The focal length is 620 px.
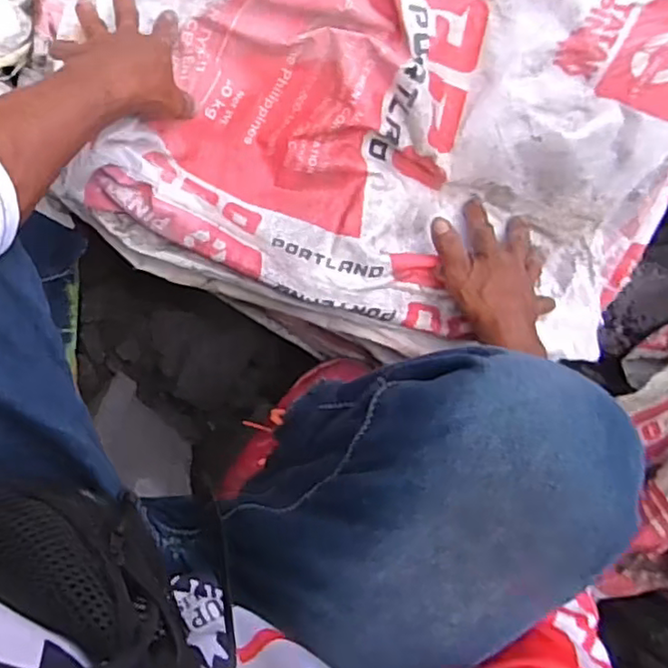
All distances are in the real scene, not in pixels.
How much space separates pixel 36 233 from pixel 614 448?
51.0 cm

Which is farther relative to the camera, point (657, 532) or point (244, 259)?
point (657, 532)

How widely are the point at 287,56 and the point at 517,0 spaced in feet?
0.648

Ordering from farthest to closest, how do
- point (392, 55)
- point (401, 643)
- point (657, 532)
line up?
point (657, 532) > point (392, 55) > point (401, 643)

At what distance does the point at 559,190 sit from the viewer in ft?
2.195

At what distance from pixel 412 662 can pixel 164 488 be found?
0.326 metres

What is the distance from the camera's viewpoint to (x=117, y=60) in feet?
1.313

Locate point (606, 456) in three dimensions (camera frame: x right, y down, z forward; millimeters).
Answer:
(110, 48, 308)

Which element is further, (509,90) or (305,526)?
(509,90)

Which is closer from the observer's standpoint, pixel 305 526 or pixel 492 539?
pixel 492 539

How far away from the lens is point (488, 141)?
0.611m

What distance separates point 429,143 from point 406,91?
6.7 cm

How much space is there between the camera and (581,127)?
0.603 metres

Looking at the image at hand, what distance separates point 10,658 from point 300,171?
1.565 feet

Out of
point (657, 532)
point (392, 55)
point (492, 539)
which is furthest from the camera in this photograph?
point (657, 532)

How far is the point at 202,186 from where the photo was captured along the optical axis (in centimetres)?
55.1

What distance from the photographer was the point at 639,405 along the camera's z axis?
82.5cm

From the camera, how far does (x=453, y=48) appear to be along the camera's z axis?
56.6 cm

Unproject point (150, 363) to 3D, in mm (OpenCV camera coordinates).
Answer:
(-222, 32, 718)

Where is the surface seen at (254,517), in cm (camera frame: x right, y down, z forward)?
(-5.2, 10.6, 38.2)

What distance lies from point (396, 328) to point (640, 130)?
0.277m

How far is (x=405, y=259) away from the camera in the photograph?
625 mm

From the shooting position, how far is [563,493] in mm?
293
